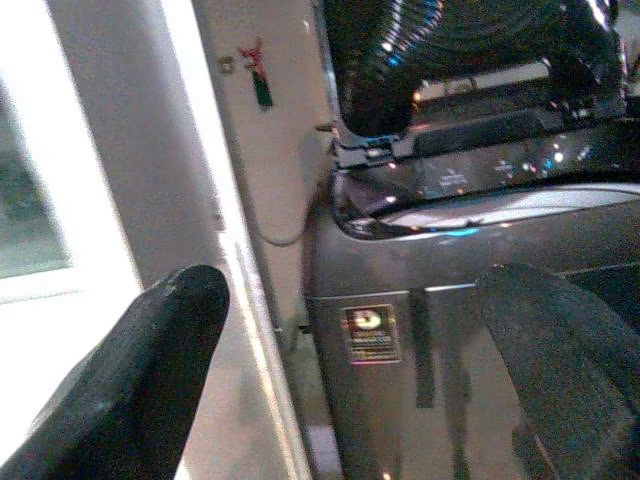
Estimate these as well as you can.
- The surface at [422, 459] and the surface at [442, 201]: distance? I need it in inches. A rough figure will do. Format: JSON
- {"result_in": 16}
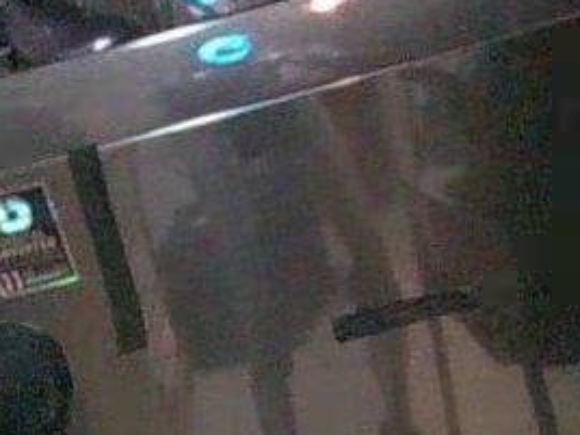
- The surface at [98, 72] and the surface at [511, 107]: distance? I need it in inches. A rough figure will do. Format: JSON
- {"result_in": 9}
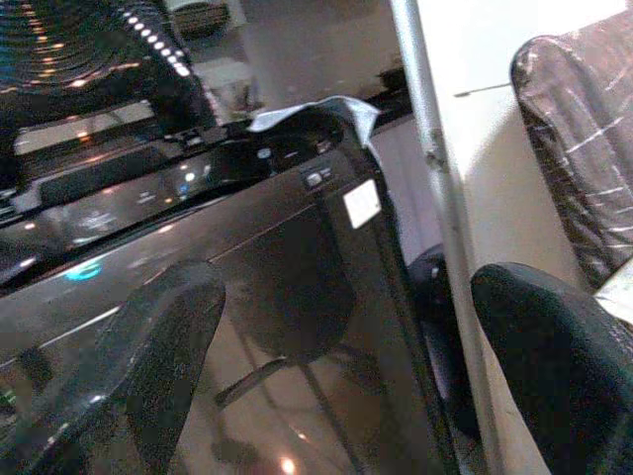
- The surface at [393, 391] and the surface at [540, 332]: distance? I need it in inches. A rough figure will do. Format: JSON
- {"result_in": 21}
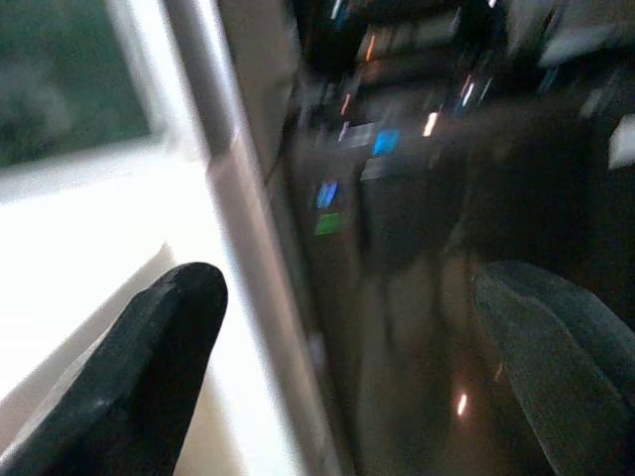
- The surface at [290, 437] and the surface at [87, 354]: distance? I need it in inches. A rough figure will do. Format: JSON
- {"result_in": 20}
